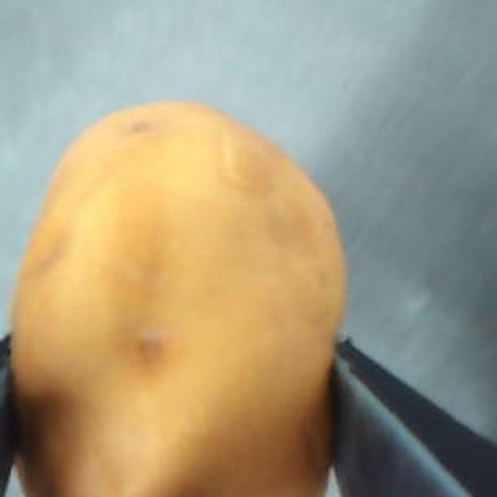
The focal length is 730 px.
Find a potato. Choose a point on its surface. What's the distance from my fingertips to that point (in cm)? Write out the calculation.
Where the fingertips would meet: at (181, 354), depth ~ 13.4 cm
Potato: at (181, 281), depth ~ 10.1 cm
Forward = object depth - fingertip depth = 10.1 - 13.4 = -3.3 cm
Right of the fingertips ~ 0.0 cm
Down from the fingertips ~ -1.6 cm
Total distance = sqrt(forward**2 + right**2 + down**2) = sqrt((-3.3)**2 + 0.0**2 + (-1.6)**2) = 3.7 cm
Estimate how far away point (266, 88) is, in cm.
39.2
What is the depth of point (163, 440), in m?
0.09
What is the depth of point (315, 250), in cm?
11.5
